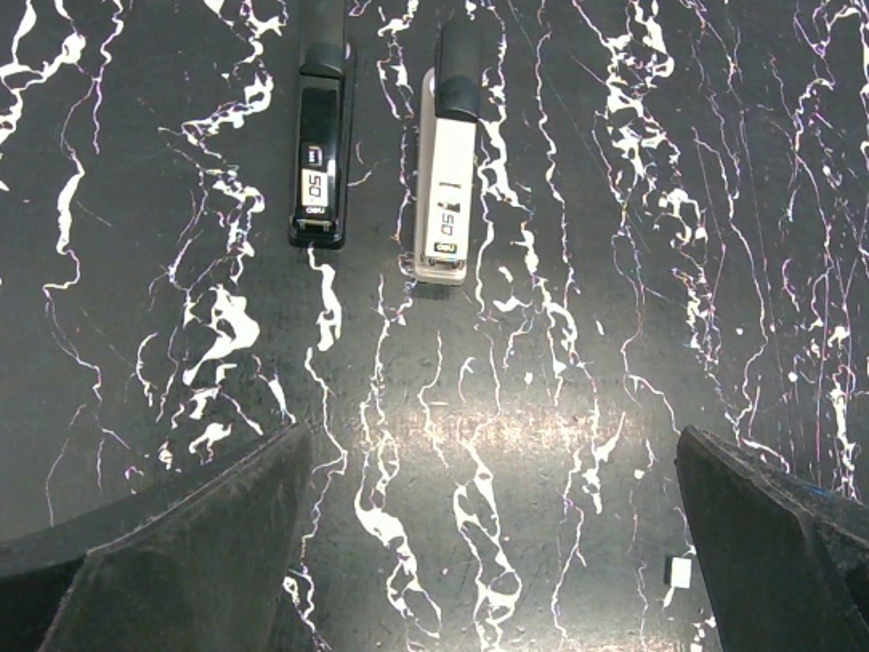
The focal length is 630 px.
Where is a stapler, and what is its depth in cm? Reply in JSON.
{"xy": [451, 92], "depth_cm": 35.8}
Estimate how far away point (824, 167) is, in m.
0.48
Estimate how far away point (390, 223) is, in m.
0.39
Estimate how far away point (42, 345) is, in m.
0.33
